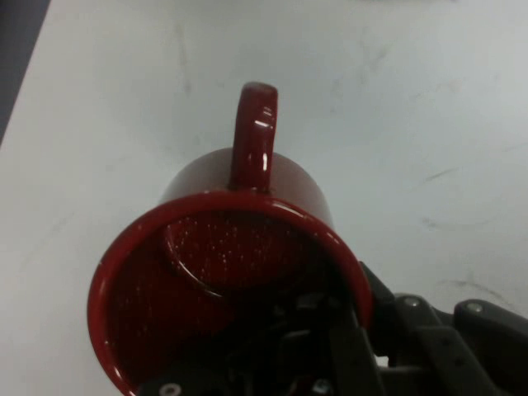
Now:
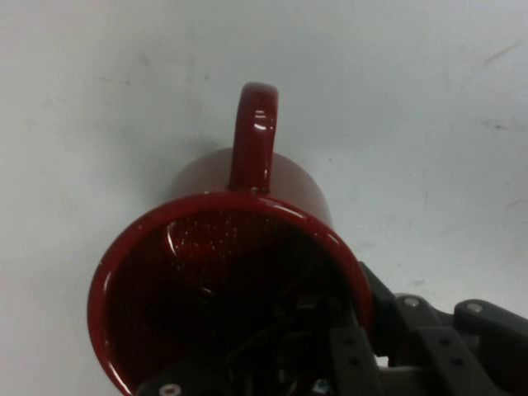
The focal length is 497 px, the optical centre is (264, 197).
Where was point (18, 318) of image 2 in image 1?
[59, 307]
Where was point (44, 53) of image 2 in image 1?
[134, 117]
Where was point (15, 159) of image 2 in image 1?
[93, 185]
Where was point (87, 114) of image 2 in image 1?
[152, 162]
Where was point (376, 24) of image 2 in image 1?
[361, 136]
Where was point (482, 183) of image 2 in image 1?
[423, 259]
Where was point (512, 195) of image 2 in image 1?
[444, 271]
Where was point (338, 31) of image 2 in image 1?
[335, 137]
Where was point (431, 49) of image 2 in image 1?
[395, 159]
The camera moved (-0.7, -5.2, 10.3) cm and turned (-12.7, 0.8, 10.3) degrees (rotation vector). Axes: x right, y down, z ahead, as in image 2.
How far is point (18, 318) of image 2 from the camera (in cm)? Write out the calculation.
Same point in image 1: (59, 307)
Lens distortion: small
Without the rotation = (59, 307) rotated by (12.7, -0.8, -10.3) degrees = (70, 230)
Disparity in y = 230 − 318 = -88 px
Pixels from centre = 230 − 197 = 33 px
Depth = (focal length × move down − pixels from centre × move ahead) / disparity = (497 × (-5.2) − 33 × 10.3) / (-88) = (-2584.4 − 339.9) / (-88) = -2924.3 / (-88) = 33.2 cm
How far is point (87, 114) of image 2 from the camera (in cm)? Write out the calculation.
Same point in image 1: (152, 162)
Lens distortion: small
Without the rotation = (152, 162) rotated by (12.7, -0.8, -10.3) degrees = (126, 71)
Disparity in y = 71 − 114 = -43 px
Pixels from centre = 71 − 197 = -126 px
Depth = (focal length × move down − pixels from centre × move ahead) / disparity = (497 × (-5.2) − (-126) × 10.3) / (-43) = (-2584.4 − (-1297.8)) / (-43) = -1286.6 / (-43) = 29.9 cm
